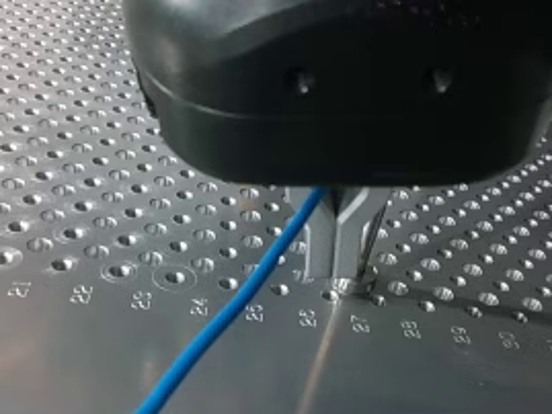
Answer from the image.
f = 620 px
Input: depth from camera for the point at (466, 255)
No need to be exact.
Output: 11 in
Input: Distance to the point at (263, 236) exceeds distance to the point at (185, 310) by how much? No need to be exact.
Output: 2 in
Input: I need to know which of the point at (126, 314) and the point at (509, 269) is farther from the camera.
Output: the point at (509, 269)
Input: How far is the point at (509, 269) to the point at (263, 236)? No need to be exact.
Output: 5 in
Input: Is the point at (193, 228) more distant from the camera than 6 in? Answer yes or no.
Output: yes
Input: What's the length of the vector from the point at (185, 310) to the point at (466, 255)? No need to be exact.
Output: 5 in
